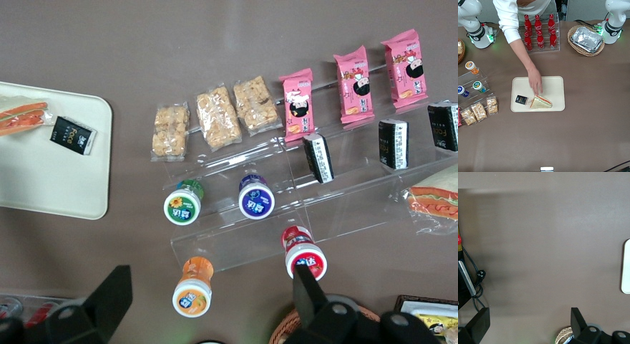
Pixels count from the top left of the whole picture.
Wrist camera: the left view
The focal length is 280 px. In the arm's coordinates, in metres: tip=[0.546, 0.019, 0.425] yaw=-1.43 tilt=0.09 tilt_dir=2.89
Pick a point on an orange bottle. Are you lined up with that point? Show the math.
Orange bottle: at (193, 287)
Where the gripper would land: (236, 153)
Offset right in the picture ≈ -0.056 m
Offset up in the picture ≈ -0.154 m
Picture right, in the arm's axes = (cos(yaw), sin(yaw)) = (cos(-1.43), sin(-1.43)) = (0.140, -0.990)
Picture up, in the arm's axes = (-sin(yaw), cos(yaw)) = (0.990, 0.140)
Move = offset right × picture right + offset up × picture up = -0.056 × (0.140, -0.990) + (-0.154) × (0.990, 0.140) = (-0.160, 0.034) m
Target = tip + move = (0.546, 0.019) + (-0.160, 0.034) = (0.386, 0.053) m
Distance to move = √((-0.160)² + 0.034²) = 0.164 m
Lined up (within 0.02 m)? 0.164 ≥ 0.02, so no
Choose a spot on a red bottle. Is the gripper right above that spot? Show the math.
Red bottle: at (306, 258)
Where the gripper would land: (236, 153)
Offset right in the picture ≈ 0.101 m
Offset up in the picture ≈ -0.112 m
Picture right, in the arm's axes = (cos(yaw), sin(yaw)) = (cos(-1.43), sin(-1.43)) = (0.140, -0.990)
Picture up, in the arm's axes = (-sin(yaw), cos(yaw)) = (0.990, 0.140)
Move = offset right × picture right + offset up × picture up = 0.101 × (0.140, -0.990) + (-0.112) × (0.990, 0.140) = (-0.097, -0.116) m
Target = tip + move = (0.546, 0.019) + (-0.097, -0.116) = (0.449, -0.097) m
Distance to move = √((-0.097)² + (-0.116)²) = 0.151 m
Lined up (within 0.02 m)? 0.151 ≥ 0.02, so no
